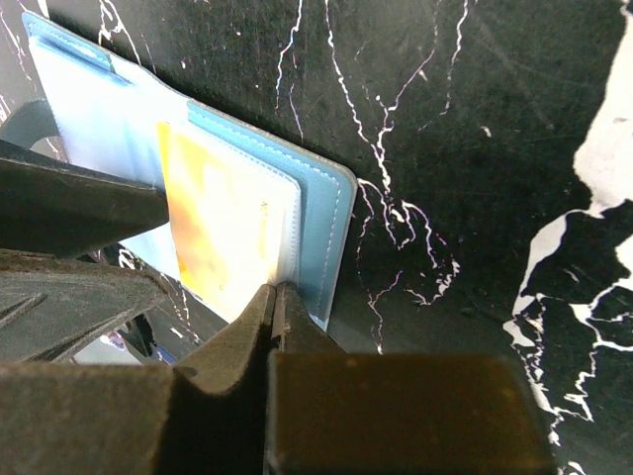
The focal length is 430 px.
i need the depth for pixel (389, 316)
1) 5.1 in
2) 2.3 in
1
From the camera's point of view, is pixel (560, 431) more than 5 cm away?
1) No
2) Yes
2
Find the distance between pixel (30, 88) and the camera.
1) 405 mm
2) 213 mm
2
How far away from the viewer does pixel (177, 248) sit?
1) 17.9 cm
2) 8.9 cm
1
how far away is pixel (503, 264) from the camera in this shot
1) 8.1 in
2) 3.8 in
2
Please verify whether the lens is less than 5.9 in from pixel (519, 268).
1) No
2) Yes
2
